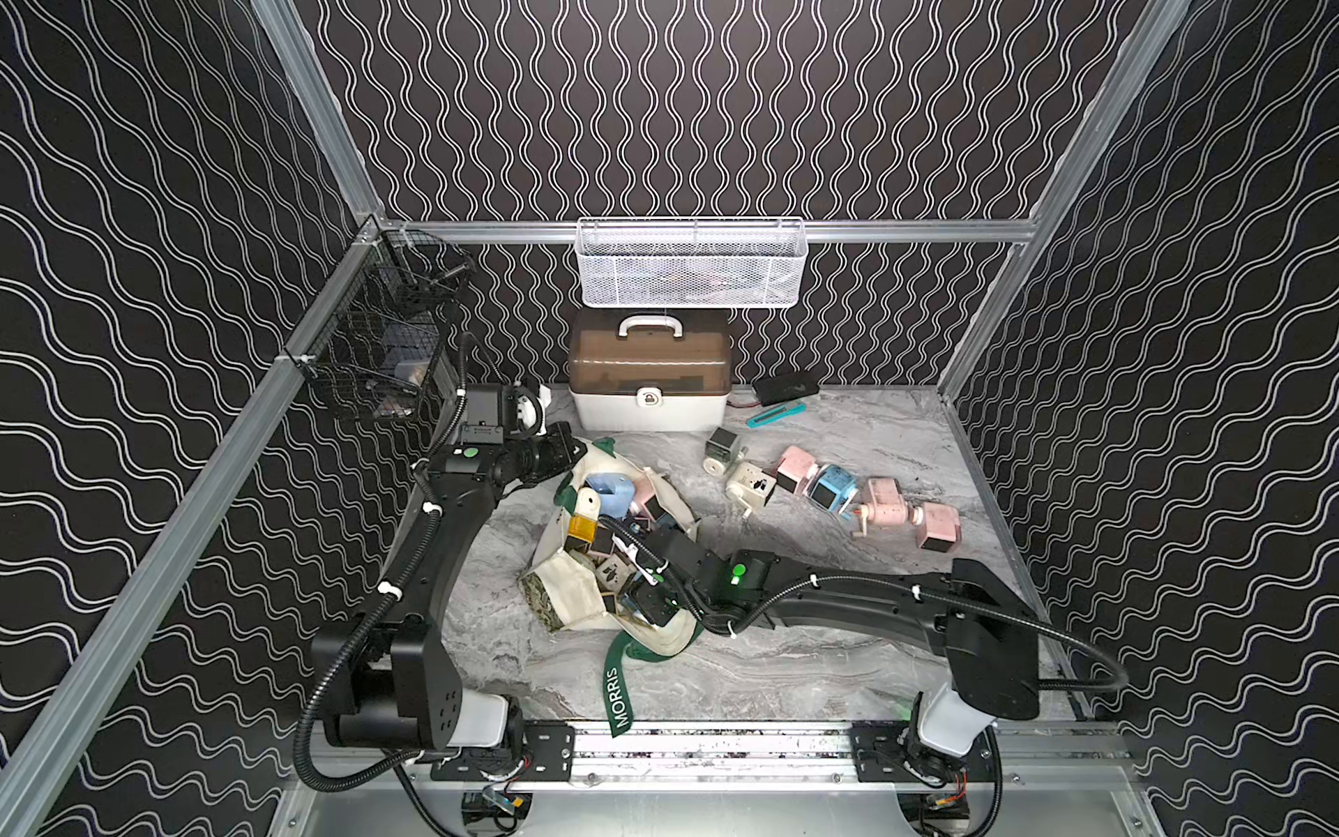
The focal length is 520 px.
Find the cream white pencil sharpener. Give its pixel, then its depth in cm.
(748, 485), 100.3 cm
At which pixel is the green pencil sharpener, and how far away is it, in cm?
(722, 447), 101.5 cm
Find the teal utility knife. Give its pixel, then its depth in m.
(770, 415), 1.170 m
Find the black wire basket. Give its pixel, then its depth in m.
(372, 350), 0.953 m
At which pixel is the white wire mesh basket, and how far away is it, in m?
(727, 261), 1.035 m
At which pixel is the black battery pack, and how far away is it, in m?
(778, 389), 1.201 m
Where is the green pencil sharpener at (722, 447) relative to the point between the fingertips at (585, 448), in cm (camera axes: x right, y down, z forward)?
23.6, -0.1, 18.1
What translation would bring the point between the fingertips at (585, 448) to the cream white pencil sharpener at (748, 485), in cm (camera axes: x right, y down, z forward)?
28.6, 7.3, 16.9
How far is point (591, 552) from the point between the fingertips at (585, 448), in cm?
17.2
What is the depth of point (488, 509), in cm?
57.2
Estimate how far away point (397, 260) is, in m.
0.970
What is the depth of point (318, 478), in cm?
80.5
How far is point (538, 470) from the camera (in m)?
0.719
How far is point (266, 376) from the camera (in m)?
0.694
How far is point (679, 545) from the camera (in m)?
0.603
